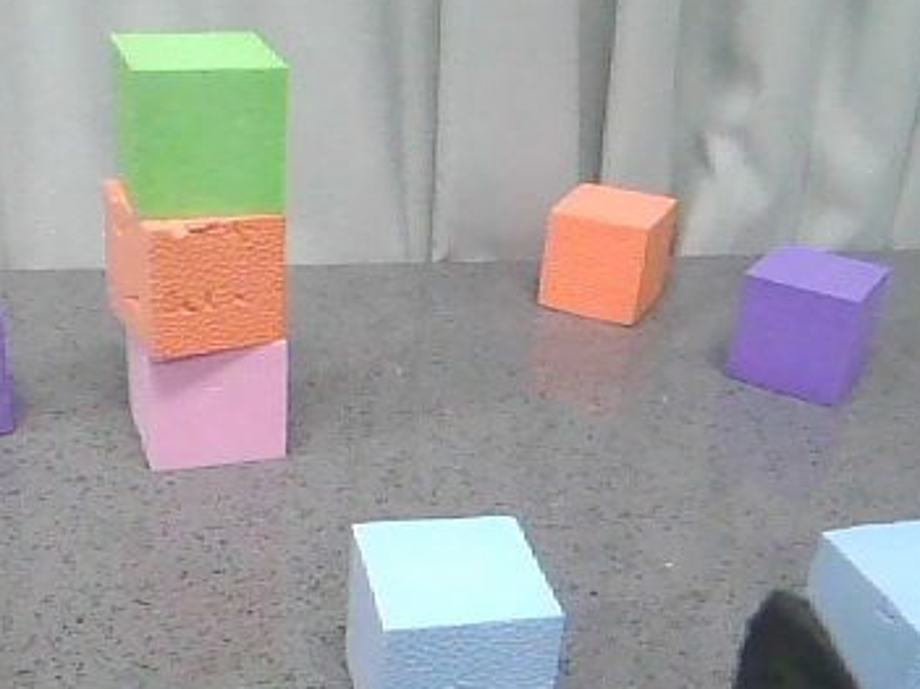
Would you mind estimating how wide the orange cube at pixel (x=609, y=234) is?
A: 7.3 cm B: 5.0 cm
A

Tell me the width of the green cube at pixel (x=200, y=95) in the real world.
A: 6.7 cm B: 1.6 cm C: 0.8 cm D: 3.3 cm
A

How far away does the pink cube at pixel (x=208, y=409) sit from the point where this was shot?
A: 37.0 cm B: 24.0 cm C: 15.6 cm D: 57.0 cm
D

